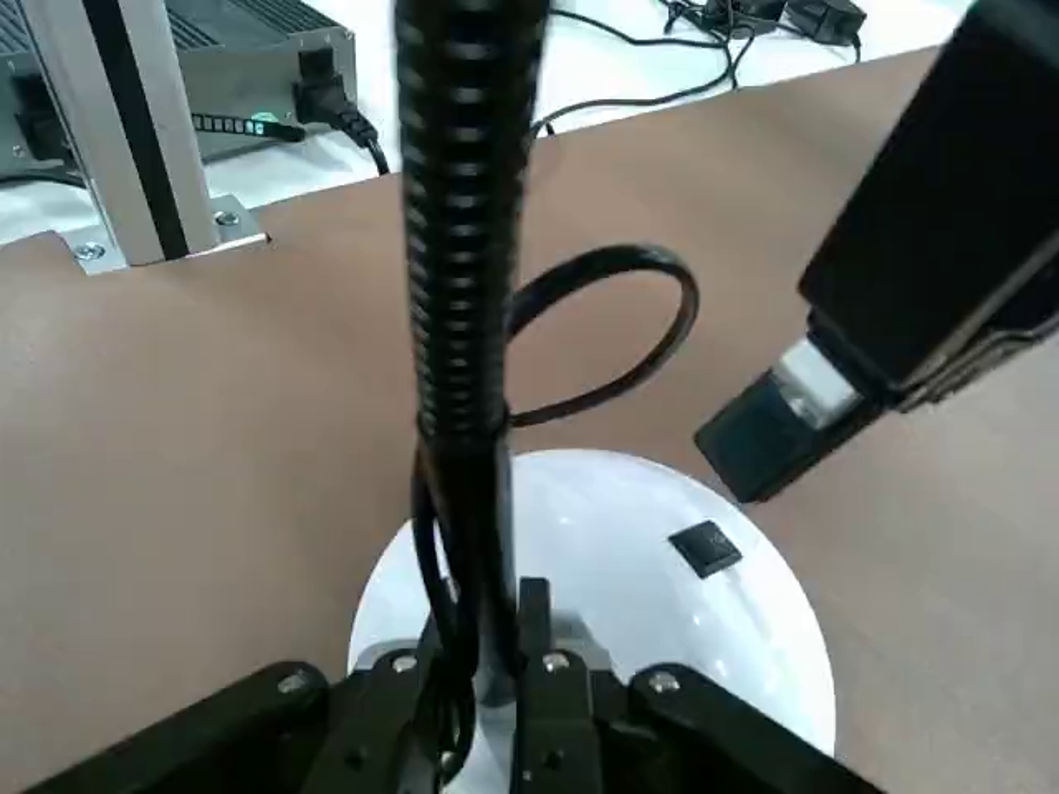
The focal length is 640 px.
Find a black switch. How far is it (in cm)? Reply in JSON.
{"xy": [707, 548], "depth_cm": 20.4}
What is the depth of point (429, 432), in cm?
7.7
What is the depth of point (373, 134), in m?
0.38
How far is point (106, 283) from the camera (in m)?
0.27
